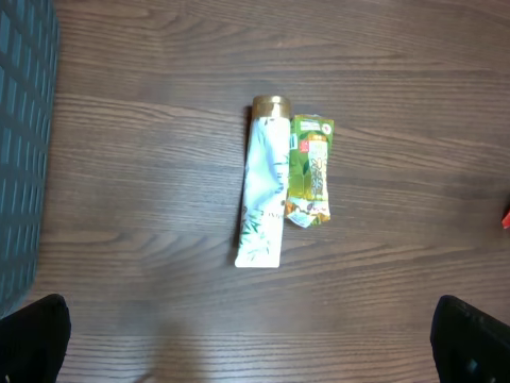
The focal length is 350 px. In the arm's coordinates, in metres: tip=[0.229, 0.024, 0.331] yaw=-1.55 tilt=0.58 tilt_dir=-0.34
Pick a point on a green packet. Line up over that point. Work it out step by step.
Green packet: at (308, 212)
Going straight down, the gripper lands at: (180, 242)
Gap right in the picture ≈ 0.150 m
Gap up in the picture ≈ 0.038 m
Picture right, in the arm's axes = (cos(yaw), sin(yaw)) = (cos(-1.55), sin(-1.55)) = (0.021, -1.000)
Picture up, in the arm's axes = (-sin(yaw), cos(yaw)) = (1.000, 0.021)
Move = gap right * picture right + gap up * picture up = 0.150 * (0.021, -1.000) + 0.038 * (1.000, 0.021) = (0.041, -0.149) m
Goal = tip + move = (0.229, 0.024) + (0.041, -0.149) = (0.270, -0.125) m
Length of the move = sqrt(0.041^2 + (-0.149)^2) = 0.155 m
Already lined up (within 0.02 m)? 0.155 >= 0.02, so no
